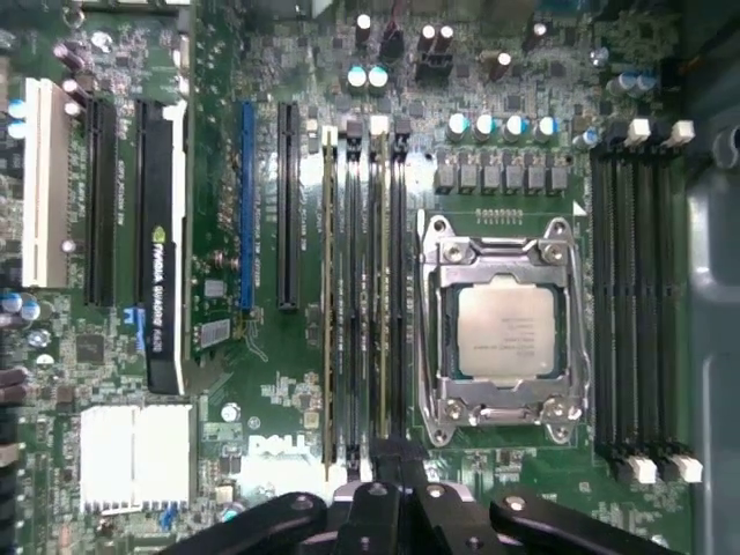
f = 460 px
| Euclidean distance the processor at pixel (504, 332) to the motherboard at pixel (231, 208) | 12.6 centimeters. |
| the motherboard at pixel (231, 208) range from camera | 17.7 centimeters. |
| d(point (323, 282), point (76, 23)) | 16.1 centimeters. |
| the processor at pixel (504, 332) range from camera | 20.1 centimeters. |
| distance from camera to point (106, 465) | 18.8 centimeters. |
